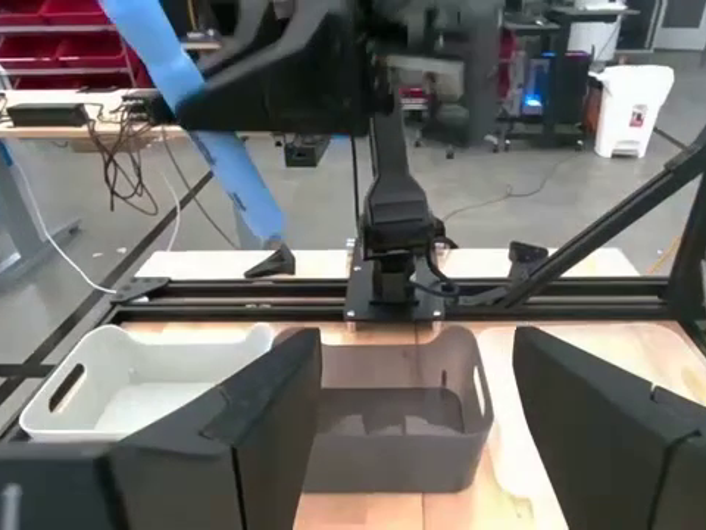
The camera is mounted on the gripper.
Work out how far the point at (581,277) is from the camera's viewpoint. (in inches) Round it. 25
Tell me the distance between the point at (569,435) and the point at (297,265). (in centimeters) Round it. 67
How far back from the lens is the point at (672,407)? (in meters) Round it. 0.06
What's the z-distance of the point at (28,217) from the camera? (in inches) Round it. 98
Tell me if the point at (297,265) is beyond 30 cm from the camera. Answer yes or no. Yes.
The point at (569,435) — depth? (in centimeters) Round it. 8
